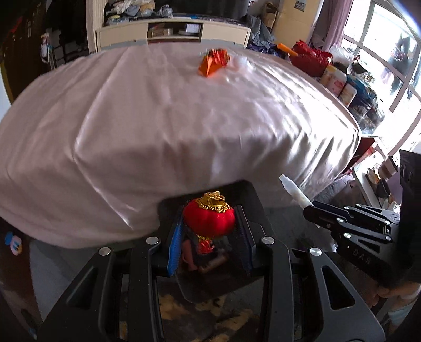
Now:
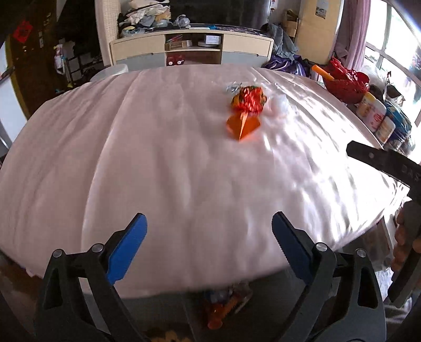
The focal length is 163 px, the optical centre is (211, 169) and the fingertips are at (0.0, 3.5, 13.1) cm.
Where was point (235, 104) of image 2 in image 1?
[205, 59]
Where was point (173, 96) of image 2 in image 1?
[158, 58]
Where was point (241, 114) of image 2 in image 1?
[207, 60]
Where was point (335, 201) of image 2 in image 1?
[286, 113]
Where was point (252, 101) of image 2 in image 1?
[218, 57]
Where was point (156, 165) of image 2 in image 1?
[147, 87]
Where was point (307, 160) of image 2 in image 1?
[260, 90]
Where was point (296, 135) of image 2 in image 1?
[253, 79]
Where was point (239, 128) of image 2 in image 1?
[206, 68]
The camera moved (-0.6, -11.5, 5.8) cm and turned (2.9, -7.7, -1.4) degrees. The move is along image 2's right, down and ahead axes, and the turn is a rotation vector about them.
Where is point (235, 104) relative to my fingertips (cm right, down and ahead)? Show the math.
In image 1: (205, 59)
Lens distortion: too large to triangulate
Estimated depth ~ 24.3 cm
Right of the camera ~ 3.9 cm
Down from the camera ~ -10.4 cm
Offset = (right, down, depth) - fingertips = (3.9, -10.4, 24.3) - (0.0, 3.5, 13.1) = (3.9, -13.9, 11.2) cm
Would closing now pinch that exact spot? no
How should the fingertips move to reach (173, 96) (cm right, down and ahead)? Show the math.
In image 1: (158, 58)
Lens distortion: too large to triangulate
Estimated depth ~ 27.6 cm
Right of the camera ~ -7.0 cm
Down from the camera ~ -13.7 cm
Offset = (right, down, depth) - fingertips = (-7.0, -13.7, 27.6) - (0.0, 3.5, 13.1) = (-7.0, -17.2, 14.5) cm
Would closing now pinch that exact spot? no
